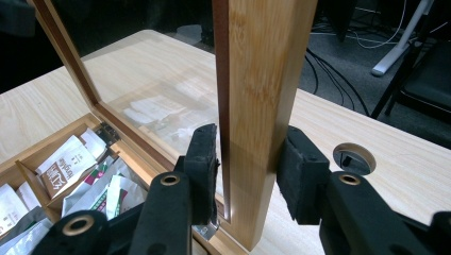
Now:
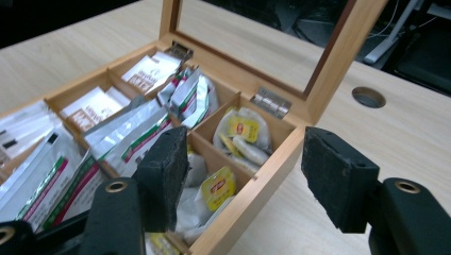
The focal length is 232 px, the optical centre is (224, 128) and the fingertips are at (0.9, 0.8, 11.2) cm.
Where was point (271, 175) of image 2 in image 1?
out of view
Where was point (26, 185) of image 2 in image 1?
out of view
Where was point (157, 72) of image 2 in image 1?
[79, 159]
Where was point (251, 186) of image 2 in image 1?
out of view
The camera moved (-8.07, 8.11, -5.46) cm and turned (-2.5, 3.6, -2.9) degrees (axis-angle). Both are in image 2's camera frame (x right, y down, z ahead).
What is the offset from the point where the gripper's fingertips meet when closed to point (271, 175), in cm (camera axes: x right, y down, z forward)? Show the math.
Same point in image 1: out of view, so can't triangulate
Depth ≈ 17.9 cm
Right of the camera = (x - centre x) × depth / focal length = (271 - 224) × 17.9 / 232 = 3.6 cm
Down from the camera = (y - centre y) × depth / focal length = (175 - 128) × 17.9 / 232 = 3.6 cm
From the fingertips = (right, down, depth) - fingertips = (3.6, 3.6, 17.9) - (0.9, 0.8, 11.2) = (2.7, 2.8, 6.7) cm
Between the fingers? no
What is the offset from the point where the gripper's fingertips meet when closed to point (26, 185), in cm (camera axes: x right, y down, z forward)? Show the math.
Same point in image 1: out of view, so can't triangulate
Depth ≈ 16.0 cm
Right of the camera ≈ -13.9 cm
Down from the camera ≈ 4.0 cm
From the fingertips = (right, down, depth) - fingertips = (-13.9, 4.0, 16.0) - (0.9, 0.8, 11.2) = (-14.8, 3.2, 4.8) cm
Between the fingers? no
